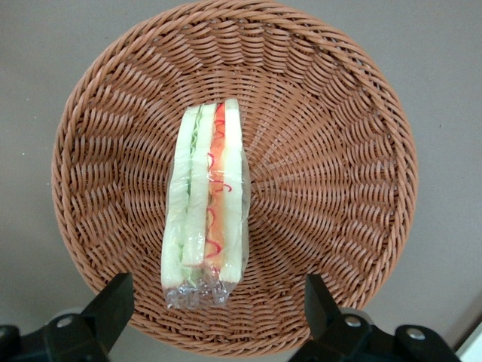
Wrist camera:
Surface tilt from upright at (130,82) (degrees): 27 deg
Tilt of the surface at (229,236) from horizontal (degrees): 43 deg
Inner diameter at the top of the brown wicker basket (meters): 0.272m
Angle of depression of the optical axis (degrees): 80 deg
